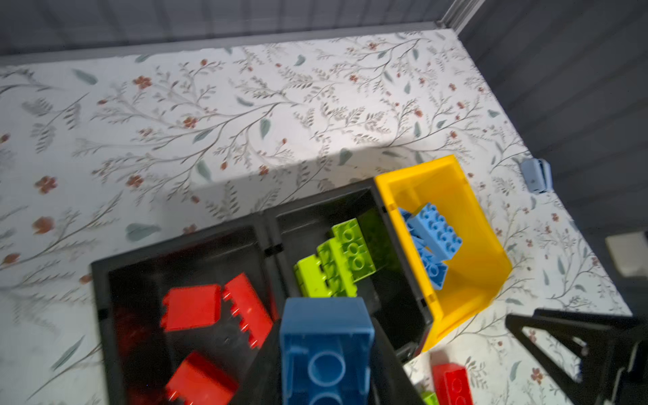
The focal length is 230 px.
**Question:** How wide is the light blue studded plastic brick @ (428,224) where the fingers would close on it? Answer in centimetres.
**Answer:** 3.7

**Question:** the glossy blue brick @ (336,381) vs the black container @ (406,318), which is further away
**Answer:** black container

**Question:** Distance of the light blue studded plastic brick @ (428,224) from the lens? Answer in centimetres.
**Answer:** 27.6

